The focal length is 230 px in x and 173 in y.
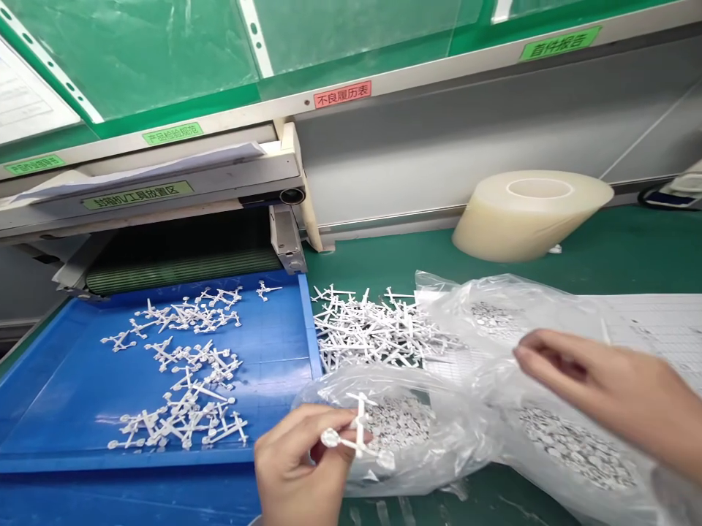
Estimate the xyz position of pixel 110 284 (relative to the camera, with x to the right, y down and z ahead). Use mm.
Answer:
(-467, 55, 355)

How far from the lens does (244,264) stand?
0.393 metres

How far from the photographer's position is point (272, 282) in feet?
1.671

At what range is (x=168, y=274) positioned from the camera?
370 millimetres

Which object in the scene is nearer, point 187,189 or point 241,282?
point 187,189

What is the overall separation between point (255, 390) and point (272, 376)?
0.036 m

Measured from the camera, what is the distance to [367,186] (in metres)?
0.524

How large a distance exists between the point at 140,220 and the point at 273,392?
0.397 m

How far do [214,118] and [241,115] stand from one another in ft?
0.123

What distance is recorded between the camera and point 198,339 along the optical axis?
1.330ft

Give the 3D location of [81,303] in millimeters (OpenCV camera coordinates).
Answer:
(-644, 130, 418)

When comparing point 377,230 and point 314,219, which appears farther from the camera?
point 377,230

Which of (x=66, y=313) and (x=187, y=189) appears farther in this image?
(x=66, y=313)

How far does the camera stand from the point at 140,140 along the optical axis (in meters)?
0.277

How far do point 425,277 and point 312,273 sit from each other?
233 mm

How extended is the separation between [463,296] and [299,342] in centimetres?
28.3

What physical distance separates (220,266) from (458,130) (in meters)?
0.598

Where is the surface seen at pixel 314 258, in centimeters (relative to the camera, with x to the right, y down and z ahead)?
(-9.1, -1.4, 57.4)

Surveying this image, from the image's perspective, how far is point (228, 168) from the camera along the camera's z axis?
0.710ft

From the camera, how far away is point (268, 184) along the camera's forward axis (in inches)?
9.58

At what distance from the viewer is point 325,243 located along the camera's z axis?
0.617 m
